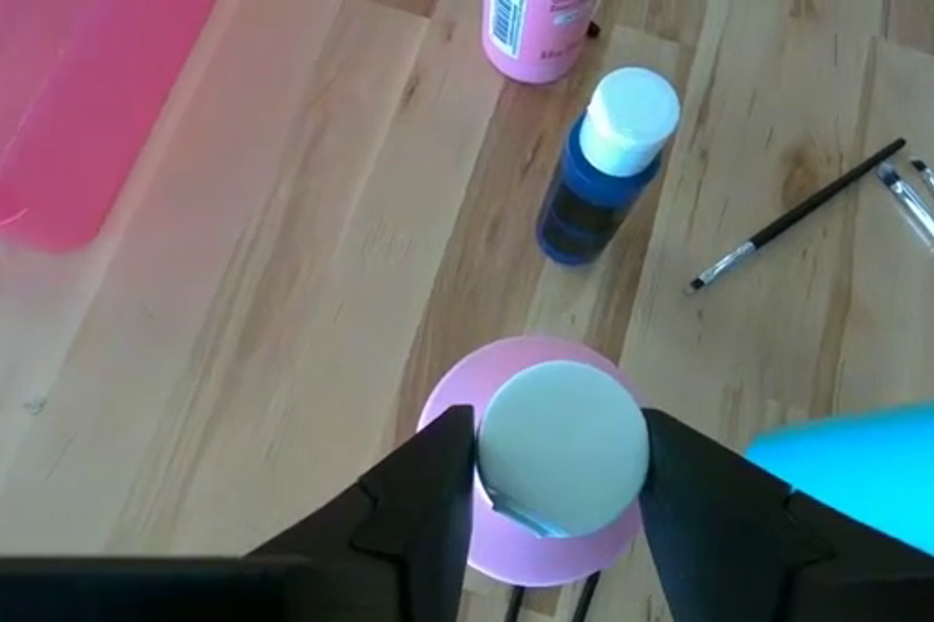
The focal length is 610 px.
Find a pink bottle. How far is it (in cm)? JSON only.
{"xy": [537, 28], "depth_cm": 25.9}
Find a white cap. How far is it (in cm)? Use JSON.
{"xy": [632, 120], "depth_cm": 18.1}
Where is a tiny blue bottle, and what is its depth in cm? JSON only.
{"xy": [611, 159], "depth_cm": 19.2}
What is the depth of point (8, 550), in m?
0.228
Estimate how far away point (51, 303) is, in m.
0.251
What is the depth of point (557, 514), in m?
0.089
